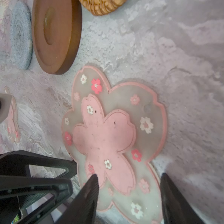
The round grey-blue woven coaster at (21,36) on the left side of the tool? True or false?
true

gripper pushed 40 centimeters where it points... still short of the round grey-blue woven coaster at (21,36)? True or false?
false

